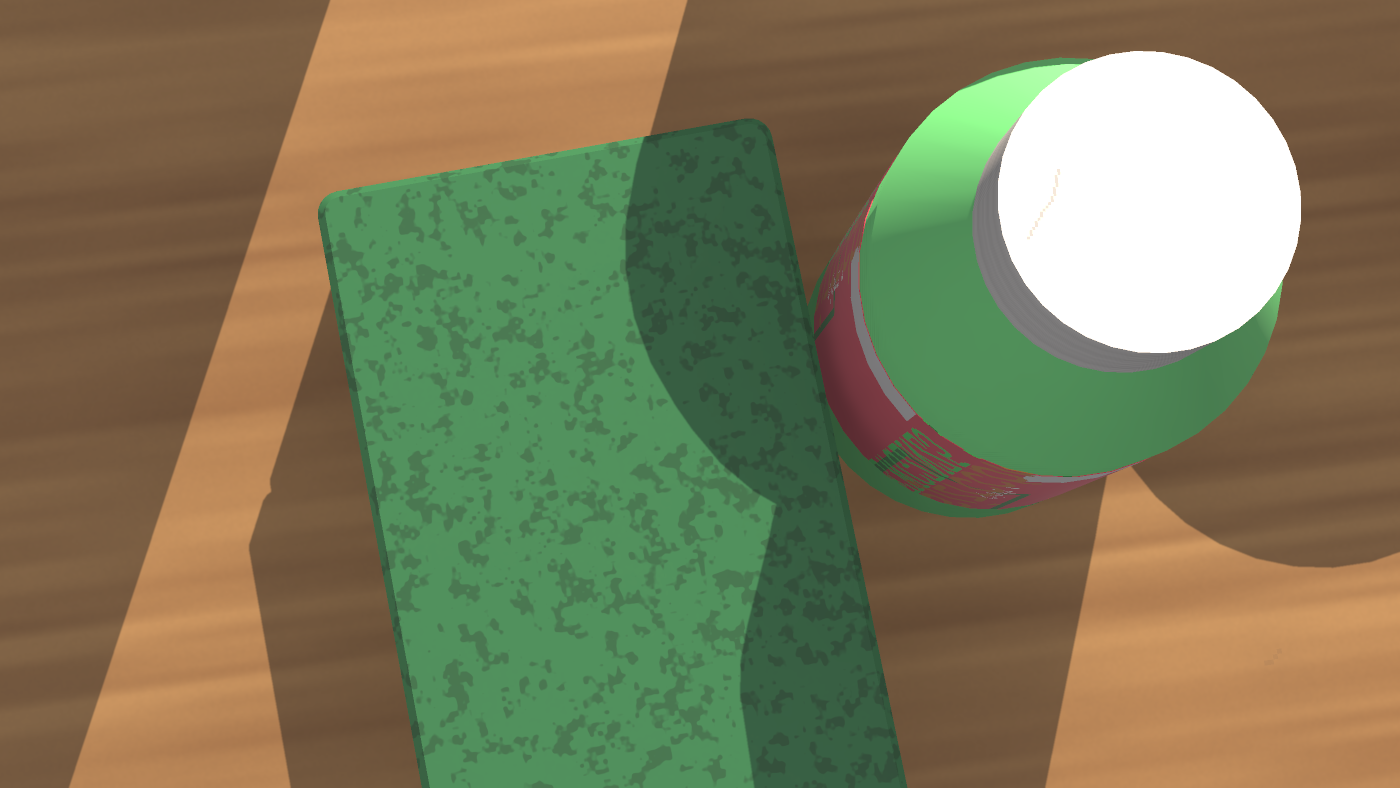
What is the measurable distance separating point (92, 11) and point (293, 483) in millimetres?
72

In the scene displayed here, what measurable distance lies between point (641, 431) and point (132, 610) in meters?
0.077

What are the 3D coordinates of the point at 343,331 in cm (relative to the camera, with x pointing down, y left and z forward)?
(-0.8, 4.4, 27.9)

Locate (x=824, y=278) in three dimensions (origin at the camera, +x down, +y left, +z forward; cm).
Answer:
(-1.5, -1.6, 29.8)

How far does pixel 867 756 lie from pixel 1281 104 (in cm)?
11.7

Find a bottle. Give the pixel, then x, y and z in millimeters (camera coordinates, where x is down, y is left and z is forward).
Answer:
(1055,281), at (-11, -34, 219)

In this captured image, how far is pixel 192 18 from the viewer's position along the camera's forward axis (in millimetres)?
316

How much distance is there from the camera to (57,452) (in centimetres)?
30.7

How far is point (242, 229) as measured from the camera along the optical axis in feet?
1.025

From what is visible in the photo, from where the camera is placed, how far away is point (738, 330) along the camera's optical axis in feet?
0.927

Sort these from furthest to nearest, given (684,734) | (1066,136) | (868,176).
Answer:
(868,176), (684,734), (1066,136)

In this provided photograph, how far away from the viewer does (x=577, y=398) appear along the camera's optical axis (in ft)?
0.918

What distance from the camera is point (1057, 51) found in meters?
0.324

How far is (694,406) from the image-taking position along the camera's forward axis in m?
0.281

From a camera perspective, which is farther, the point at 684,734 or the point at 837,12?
the point at 837,12

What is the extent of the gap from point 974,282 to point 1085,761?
0.332 ft

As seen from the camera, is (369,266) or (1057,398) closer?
(1057,398)

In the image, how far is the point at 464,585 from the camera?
276 mm
